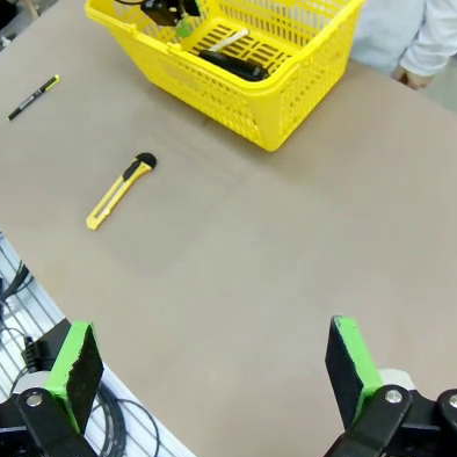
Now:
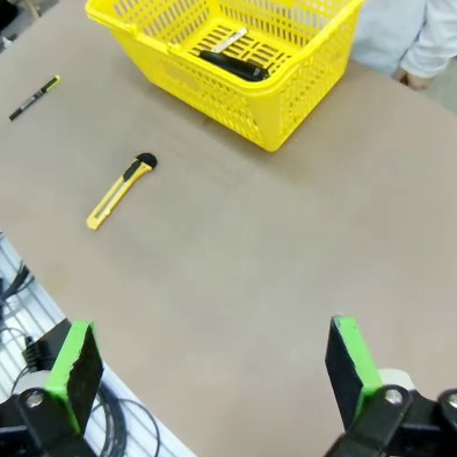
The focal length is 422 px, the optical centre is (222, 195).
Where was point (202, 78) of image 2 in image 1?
[202, 77]
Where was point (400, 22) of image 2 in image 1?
[400, 22]
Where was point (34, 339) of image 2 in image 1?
[33, 339]
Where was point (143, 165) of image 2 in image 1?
[142, 165]
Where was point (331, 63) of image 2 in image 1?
[331, 62]
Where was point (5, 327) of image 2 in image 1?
[4, 327]
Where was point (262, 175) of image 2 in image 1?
[262, 175]
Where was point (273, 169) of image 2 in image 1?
[273, 169]
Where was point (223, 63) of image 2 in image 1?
[223, 62]
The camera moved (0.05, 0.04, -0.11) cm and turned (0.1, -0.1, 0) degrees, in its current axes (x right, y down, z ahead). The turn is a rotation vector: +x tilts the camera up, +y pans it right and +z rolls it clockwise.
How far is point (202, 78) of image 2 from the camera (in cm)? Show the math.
Same point in image 1: (202, 77)
Lens distortion: small
Corrected for the turn = (202, 77) rotated by (-0.1, 0.1, 0) degrees = (203, 78)
Disparity in x = 203 - 202 = 1 px, too small to triangulate
Depth by eye ≈ 50.5 cm
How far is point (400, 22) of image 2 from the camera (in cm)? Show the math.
Same point in image 1: (400, 22)
Lens distortion: too large to triangulate
Depth by eye ≈ 67.5 cm
